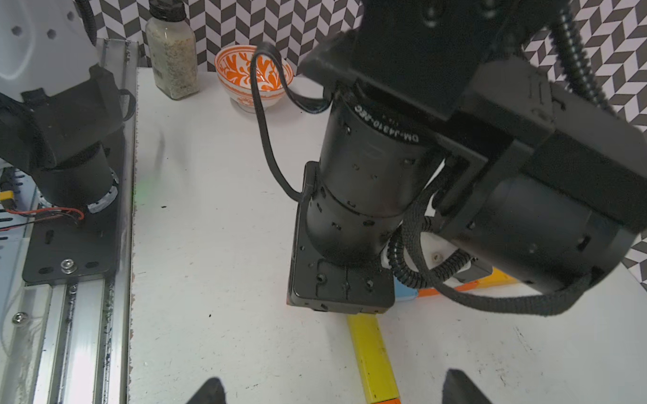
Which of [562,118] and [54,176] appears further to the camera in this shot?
[54,176]

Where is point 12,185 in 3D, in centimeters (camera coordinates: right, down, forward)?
(-31.8, -1.6, 30.9)

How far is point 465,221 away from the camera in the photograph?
0.136 meters

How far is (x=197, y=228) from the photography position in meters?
0.358

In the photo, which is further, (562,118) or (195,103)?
(195,103)

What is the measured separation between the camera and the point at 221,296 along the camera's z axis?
31.8cm

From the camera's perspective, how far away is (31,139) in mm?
231

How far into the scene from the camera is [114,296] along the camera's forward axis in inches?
11.35

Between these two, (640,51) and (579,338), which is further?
(640,51)

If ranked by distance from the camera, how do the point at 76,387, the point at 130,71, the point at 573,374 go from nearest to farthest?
the point at 76,387, the point at 573,374, the point at 130,71

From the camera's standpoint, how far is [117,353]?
0.262 meters

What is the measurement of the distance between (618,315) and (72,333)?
0.662 metres

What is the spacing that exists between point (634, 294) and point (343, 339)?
480 mm

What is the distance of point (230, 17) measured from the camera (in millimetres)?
538

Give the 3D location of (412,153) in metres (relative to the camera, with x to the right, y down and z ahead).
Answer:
(0.035, -0.018, 0.128)

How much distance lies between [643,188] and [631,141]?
2.0 centimetres

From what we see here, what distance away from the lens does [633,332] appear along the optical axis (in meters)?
0.450

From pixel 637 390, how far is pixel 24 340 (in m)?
0.649

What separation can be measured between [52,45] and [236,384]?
279 millimetres

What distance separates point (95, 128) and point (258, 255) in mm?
193

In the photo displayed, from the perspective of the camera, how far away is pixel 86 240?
0.301m

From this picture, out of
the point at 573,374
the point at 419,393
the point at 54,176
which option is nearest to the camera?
the point at 54,176

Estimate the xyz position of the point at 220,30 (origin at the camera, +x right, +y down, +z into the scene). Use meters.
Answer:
(-0.177, -0.274, 0.546)
